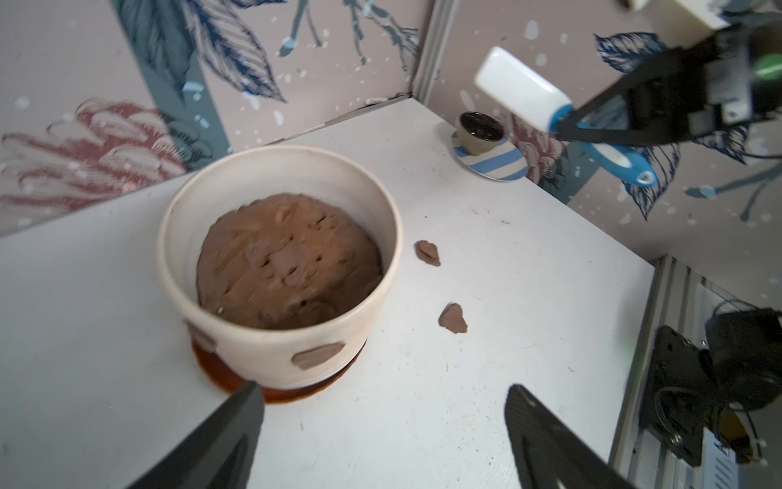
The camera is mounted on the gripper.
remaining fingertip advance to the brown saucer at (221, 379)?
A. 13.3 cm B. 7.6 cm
A

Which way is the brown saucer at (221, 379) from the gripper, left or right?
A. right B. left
B

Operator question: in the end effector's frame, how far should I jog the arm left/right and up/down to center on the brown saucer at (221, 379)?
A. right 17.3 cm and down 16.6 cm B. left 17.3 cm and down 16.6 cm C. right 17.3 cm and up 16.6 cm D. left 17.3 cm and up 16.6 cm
B

